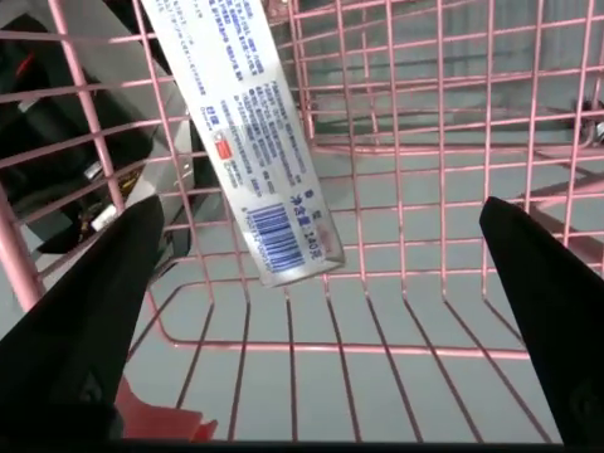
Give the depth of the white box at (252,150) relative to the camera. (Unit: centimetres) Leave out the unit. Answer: 17.0
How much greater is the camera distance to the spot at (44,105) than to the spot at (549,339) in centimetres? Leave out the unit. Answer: 54.5
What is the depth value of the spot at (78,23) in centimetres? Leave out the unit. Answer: 57.6
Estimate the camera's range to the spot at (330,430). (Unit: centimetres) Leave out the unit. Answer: 115.6
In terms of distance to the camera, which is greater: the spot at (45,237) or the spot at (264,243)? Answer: spot at (45,237)
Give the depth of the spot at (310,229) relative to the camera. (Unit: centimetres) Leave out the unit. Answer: 18.5
